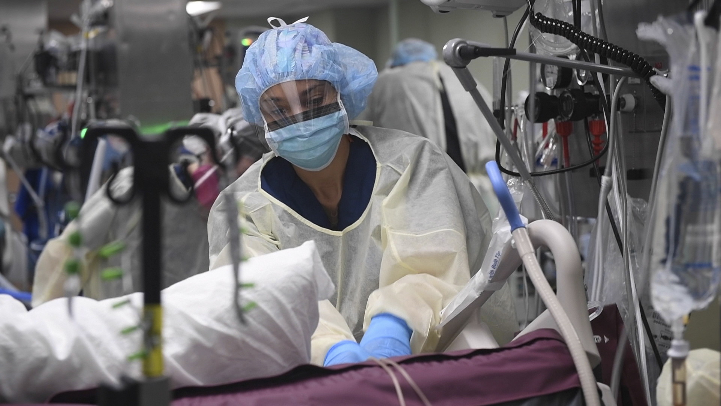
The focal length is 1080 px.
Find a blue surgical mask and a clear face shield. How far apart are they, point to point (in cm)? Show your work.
Blue surgical mask: pixel (309, 137), depth ~ 198.0 cm
Clear face shield: pixel (303, 122), depth ~ 197.9 cm
Offset across the image ~ 3.0 cm
Depth offset = 198.0 - 197.9 = 0.1 cm
Straight-line distance = sqrt(offset across the image**2 + depth offset**2) = sqrt(3.0**2 + 0.1**2) = 3.0 cm
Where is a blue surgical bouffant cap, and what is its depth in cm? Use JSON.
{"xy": [303, 65], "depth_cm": 196.0}
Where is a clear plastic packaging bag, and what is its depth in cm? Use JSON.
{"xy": [488, 259], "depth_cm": 160.0}
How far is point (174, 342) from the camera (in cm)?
140.9
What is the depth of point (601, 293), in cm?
185.5
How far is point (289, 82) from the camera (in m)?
1.96
